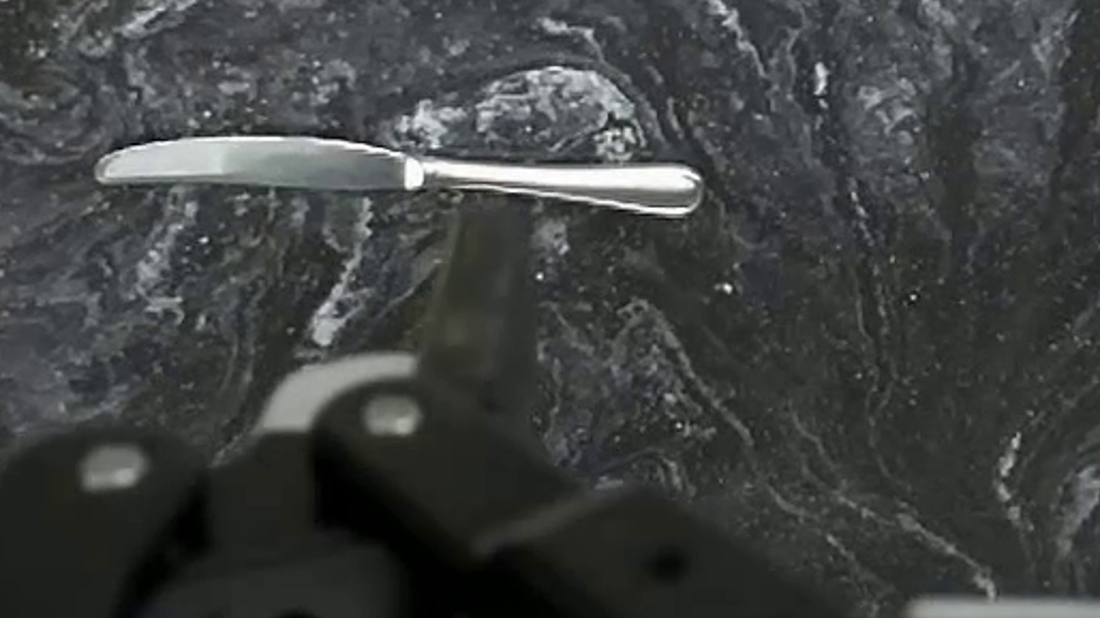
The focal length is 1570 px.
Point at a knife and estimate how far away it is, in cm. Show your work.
Location: (215, 159)
Opposite edges: (108, 155), (702, 189)
Span in pixels = √((702 − 108)² + (189 − 155)²) = 595 px
True span ≈ 22.6 cm
Depth = focal length × true span ÷ span in pixels = 1570 × 22.6 ÷ 595 = 59.6 cm
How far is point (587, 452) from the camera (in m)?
0.674
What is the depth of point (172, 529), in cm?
10.2
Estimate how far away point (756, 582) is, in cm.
9.0
